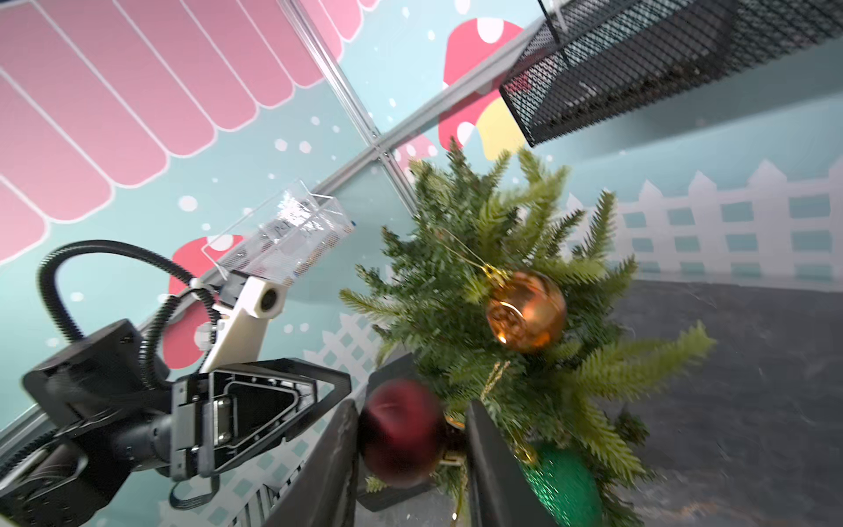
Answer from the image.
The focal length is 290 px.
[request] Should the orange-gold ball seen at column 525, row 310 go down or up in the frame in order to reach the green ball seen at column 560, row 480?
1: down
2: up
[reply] 1: down
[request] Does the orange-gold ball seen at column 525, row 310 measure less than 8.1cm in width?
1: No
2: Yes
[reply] 2: Yes
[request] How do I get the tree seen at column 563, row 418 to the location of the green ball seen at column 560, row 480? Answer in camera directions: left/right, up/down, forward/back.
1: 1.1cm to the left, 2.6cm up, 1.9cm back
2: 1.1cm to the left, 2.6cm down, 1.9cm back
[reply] 2: 1.1cm to the left, 2.6cm down, 1.9cm back
